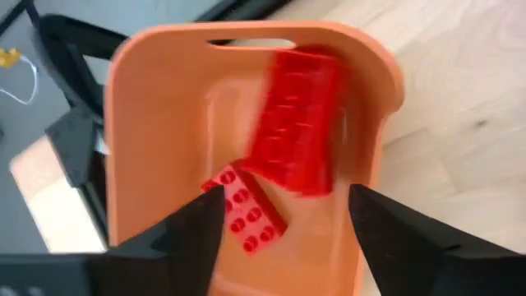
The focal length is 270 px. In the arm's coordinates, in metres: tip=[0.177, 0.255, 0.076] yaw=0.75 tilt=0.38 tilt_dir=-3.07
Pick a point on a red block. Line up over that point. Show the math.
Red block: at (255, 222)
Spot straight below the gripper: (303, 178)
Error right in the picture: about -0.035 m
Error up in the picture: about -0.037 m
Picture right, in the arm's axes = (cos(yaw), sin(yaw)) = (cos(0.75), sin(0.75)) = (0.732, 0.682)
Picture up, in the arm's axes = (-sin(yaw), cos(yaw)) = (-0.682, 0.732)
Move = error right * picture right + error up * picture up = -0.035 * (0.732, 0.682) + (-0.037) * (-0.682, 0.732) = (0.000, -0.051) m
Goal = tip + move = (0.177, 0.255) + (0.000, -0.051) = (0.177, 0.204) m
Distance to move = sqrt(0.000^2 + (-0.051)^2) = 0.051 m
Lined up before moving (within 0.02 m)? 0.051 >= 0.02, so no
